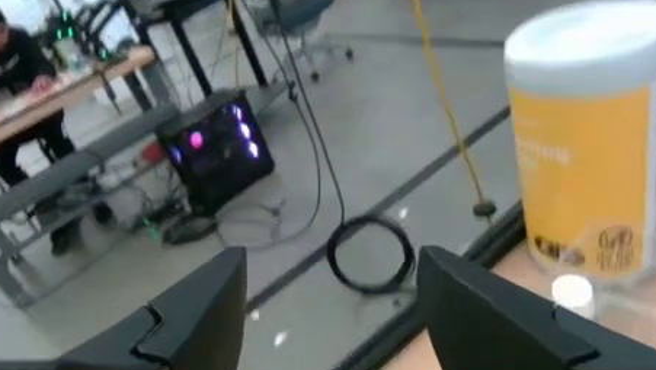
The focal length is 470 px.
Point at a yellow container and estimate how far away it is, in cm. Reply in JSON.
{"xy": [595, 147], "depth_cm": 32.6}
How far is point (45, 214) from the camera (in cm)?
273.7
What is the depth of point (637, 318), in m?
0.36
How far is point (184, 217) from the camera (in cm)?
250.4
